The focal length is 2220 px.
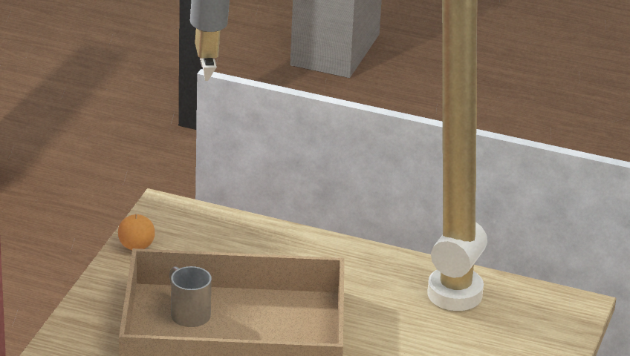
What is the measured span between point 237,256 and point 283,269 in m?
0.09

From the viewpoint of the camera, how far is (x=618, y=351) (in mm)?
4442

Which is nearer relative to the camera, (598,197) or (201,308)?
(201,308)

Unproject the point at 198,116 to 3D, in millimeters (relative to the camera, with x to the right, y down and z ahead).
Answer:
(-236, -124, 4492)

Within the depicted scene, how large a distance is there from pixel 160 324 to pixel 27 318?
156.7 cm

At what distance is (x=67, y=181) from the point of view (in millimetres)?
5919

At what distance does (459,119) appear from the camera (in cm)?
378.5

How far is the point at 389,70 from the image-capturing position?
254.94 inches

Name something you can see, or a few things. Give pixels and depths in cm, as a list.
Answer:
- mug (190, 296): 386.4 cm

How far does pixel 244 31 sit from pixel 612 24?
1125 mm

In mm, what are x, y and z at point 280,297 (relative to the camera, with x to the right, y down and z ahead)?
(-62, 214, 3986)

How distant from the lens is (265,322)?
12.866 ft

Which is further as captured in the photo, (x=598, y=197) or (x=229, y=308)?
(x=598, y=197)

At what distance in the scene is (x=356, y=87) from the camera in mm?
6387

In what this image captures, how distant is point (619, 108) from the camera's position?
6.35 meters

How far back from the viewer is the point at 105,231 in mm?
5733

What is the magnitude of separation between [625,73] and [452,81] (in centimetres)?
284.9

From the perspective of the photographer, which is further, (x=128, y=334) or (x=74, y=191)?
(x=74, y=191)
